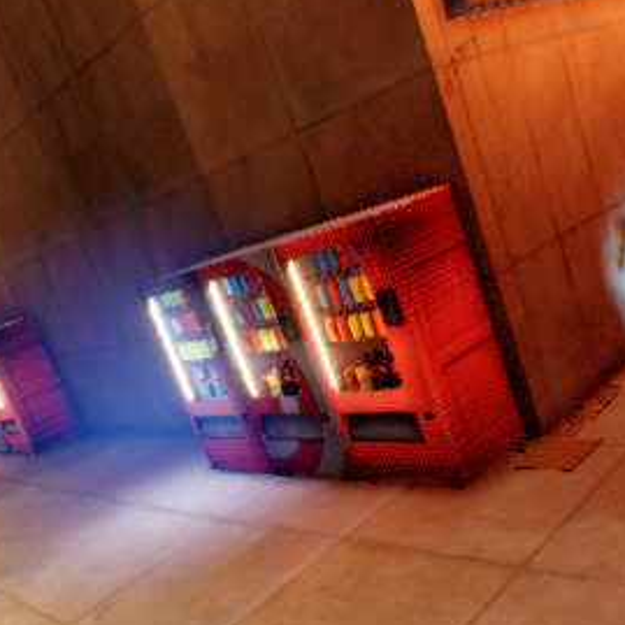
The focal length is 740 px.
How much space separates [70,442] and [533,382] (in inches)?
332

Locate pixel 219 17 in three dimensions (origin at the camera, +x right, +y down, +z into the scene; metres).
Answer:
(-0.76, -2.44, 6.53)

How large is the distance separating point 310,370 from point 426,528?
5.50 feet

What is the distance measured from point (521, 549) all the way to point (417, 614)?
0.75 metres

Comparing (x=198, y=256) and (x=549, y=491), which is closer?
(x=549, y=491)

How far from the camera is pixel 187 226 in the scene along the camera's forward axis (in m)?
8.00

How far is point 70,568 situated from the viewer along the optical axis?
6.45 metres

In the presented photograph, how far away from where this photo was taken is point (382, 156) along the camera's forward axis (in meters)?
5.78

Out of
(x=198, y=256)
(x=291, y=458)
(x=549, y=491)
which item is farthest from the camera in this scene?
(x=198, y=256)

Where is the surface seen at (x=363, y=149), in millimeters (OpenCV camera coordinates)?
(413, -1231, 5894)

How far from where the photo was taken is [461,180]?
5341 mm

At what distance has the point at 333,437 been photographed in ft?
19.9

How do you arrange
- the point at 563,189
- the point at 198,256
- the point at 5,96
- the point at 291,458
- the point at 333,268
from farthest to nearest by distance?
the point at 5,96 → the point at 198,256 → the point at 291,458 → the point at 563,189 → the point at 333,268

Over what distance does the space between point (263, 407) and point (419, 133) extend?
107 inches

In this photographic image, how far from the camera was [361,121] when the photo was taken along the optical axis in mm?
5815

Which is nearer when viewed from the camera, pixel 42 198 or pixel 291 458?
pixel 291 458

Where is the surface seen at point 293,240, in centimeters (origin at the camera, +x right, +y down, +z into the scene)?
(-12, -50, 556)

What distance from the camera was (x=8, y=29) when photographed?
9.15m

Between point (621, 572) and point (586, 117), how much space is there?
4193 mm

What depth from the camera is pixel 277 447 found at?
6706mm

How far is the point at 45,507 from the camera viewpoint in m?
8.63

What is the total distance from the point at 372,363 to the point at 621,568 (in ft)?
7.83
